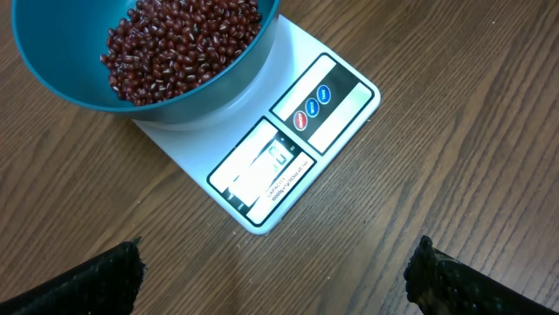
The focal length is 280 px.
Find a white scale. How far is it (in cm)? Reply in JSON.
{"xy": [255, 151], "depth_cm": 22.1}
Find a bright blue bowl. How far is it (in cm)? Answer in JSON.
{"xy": [61, 26], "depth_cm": 19.5}
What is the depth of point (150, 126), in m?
0.232
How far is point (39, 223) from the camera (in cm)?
24.5
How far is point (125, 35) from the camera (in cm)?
22.3
